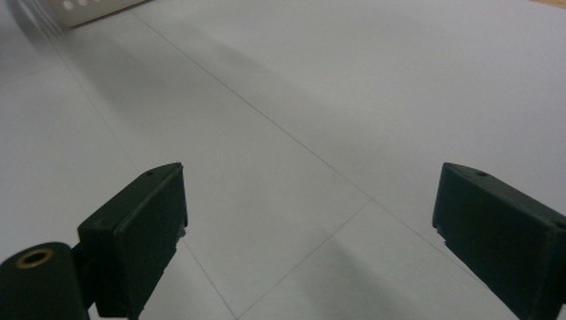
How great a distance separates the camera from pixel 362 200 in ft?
0.54

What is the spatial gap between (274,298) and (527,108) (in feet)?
0.69

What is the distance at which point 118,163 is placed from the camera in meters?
0.20

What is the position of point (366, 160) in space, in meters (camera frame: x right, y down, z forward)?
(0.053, 0.001, 0.182)

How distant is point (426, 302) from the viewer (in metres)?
0.13

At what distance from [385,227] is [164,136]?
0.520 ft

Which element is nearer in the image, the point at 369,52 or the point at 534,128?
the point at 534,128

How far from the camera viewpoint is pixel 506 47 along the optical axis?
0.25 metres

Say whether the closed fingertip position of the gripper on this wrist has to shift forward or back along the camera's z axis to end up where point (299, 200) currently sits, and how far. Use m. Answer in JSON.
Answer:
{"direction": "forward", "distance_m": 0.055}

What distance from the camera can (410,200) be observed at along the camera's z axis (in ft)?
0.53

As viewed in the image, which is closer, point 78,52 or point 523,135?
point 523,135

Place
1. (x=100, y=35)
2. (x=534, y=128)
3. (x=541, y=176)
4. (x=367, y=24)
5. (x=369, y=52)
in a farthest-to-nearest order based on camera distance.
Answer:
(x=100, y=35)
(x=367, y=24)
(x=369, y=52)
(x=534, y=128)
(x=541, y=176)

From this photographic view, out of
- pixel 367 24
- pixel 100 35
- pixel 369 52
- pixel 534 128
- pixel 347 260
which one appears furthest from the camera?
pixel 100 35

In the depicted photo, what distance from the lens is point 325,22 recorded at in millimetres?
297

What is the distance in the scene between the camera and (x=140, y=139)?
20.8cm

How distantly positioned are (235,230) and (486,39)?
0.27 metres

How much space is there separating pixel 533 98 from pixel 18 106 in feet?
1.33

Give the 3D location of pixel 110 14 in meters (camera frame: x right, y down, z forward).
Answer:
(-0.205, -0.173, 0.342)

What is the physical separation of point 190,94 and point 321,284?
7.02 inches

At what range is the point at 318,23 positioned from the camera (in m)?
0.30

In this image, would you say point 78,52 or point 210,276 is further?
point 78,52

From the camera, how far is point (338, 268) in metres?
0.14

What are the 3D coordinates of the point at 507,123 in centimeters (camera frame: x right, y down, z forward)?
(15.1, -2.4, 19.2)

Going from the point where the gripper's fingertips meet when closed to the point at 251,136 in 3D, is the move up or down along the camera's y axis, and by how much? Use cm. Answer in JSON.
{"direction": "up", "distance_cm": 2.2}

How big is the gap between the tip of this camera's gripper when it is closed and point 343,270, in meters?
0.06

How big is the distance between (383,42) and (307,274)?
222 millimetres

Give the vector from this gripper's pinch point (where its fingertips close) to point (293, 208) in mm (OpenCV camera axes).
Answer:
(-3, 21, 52)
